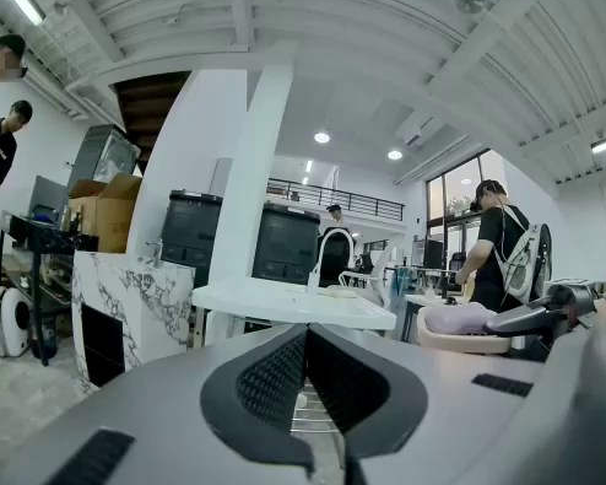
From the camera's viewpoint, is the dish at pixel x=460, y=324 closer in than the spot at pixel x=399, y=163? Return JSON.
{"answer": true}
From the camera's viewpoint, is the spot at pixel x=260, y=362 closer in than the spot at pixel x=422, y=163? Return JSON.
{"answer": true}
From the camera's viewpoint, is the spot at pixel x=325, y=163 closer in than the spot at pixel x=445, y=125? Return JSON.
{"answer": false}
From the camera's viewpoint, is the spot at pixel x=236, y=275 closer in than the spot at pixel x=271, y=254? Return JSON.
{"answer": true}
